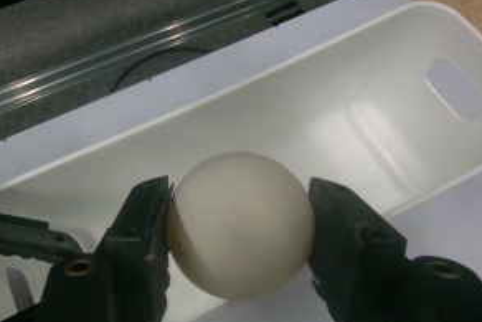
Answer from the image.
<question>Estimate the camera's range to the long white plastic bin at (316,98). A rough figure will do.</question>
<answer>Around 249mm</answer>
<question>Let's figure out how wide the cream-white ball at (241,236) is. A rough figure will do.</question>
<answer>Around 38mm</answer>
<question>Distance from the long white plastic bin at (316,98) to the cream-white ball at (241,236)? A rough figure will do.</question>
<answer>Around 191mm</answer>
